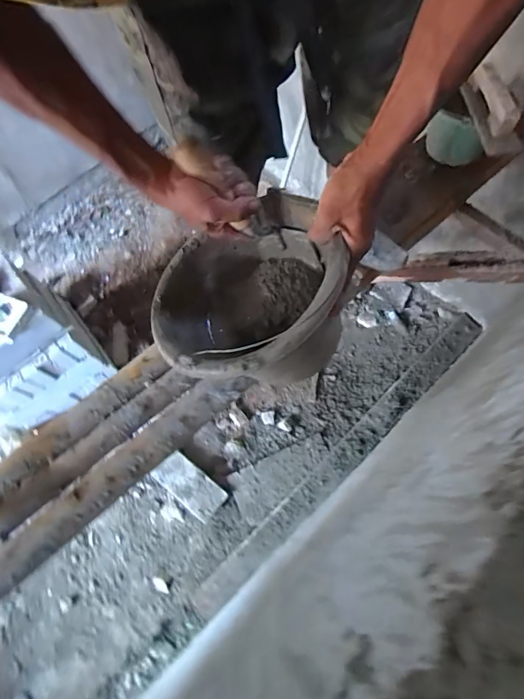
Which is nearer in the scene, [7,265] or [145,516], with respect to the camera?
[7,265]

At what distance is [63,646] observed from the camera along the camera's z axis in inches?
84.72

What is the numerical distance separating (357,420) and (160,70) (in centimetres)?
229.2

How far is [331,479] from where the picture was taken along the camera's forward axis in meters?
2.290

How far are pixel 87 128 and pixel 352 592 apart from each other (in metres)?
0.774

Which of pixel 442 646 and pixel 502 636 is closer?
pixel 502 636

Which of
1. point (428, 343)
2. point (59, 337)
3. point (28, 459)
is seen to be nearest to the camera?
point (28, 459)

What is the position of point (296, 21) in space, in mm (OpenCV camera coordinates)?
(41, -388, 454)

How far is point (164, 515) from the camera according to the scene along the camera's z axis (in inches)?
92.55

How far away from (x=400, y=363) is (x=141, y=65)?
249.6cm

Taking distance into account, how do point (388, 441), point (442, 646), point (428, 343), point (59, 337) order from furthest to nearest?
point (428, 343), point (388, 441), point (59, 337), point (442, 646)

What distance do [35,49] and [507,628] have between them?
25.81 inches

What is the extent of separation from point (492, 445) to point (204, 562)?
195.7cm

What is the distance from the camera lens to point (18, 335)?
1.927m

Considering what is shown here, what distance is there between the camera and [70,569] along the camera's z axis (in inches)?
91.58

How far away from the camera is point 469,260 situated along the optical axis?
1.480m

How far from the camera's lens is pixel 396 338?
9.170ft

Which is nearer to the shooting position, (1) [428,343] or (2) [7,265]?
(2) [7,265]

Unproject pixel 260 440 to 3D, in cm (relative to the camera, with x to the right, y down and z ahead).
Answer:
(-1.0, 58.2, 249.3)

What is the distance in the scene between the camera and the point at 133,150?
0.413 metres

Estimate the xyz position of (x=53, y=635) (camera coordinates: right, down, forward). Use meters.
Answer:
(-1.158, 1.585, 2.174)

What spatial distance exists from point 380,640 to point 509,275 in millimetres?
1186

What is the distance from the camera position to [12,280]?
6.645ft
